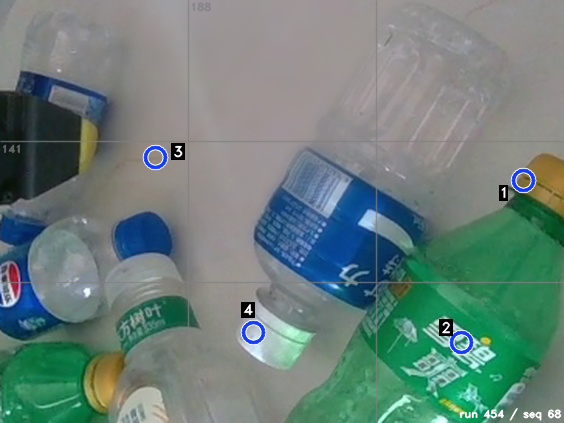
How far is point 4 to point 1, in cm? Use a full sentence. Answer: distance from point 4 to point 1 is roughly 12.5 centimeters
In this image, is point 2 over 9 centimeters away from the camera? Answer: yes
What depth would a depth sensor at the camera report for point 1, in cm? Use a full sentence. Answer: The z-distance from the camera to point 1 is 21.7 centimeters.
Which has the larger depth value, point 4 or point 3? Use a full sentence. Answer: In terms of distance to the camera, between point 4 and point 3 the larger belongs to point 3.
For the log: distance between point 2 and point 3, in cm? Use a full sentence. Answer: Point 2 and point 3 sit about 24.6 centimeters from each other.
